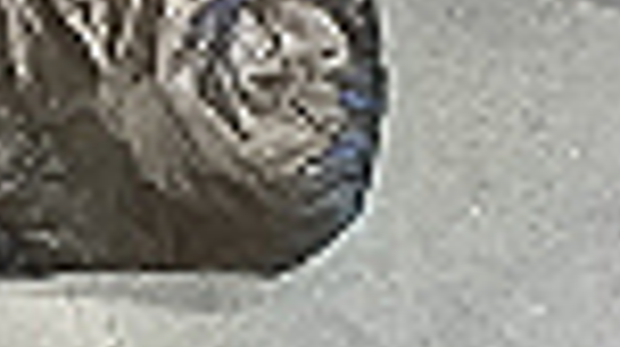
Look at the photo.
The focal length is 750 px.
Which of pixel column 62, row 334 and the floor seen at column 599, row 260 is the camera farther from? The floor seen at column 599, row 260.
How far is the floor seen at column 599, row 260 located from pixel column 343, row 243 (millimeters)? About 408 mm.
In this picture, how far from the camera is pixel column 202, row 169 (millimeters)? About 471 mm.
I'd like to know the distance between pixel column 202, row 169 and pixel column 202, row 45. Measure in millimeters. About 76 mm.
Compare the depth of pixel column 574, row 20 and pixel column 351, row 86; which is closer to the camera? Pixel column 351, row 86.
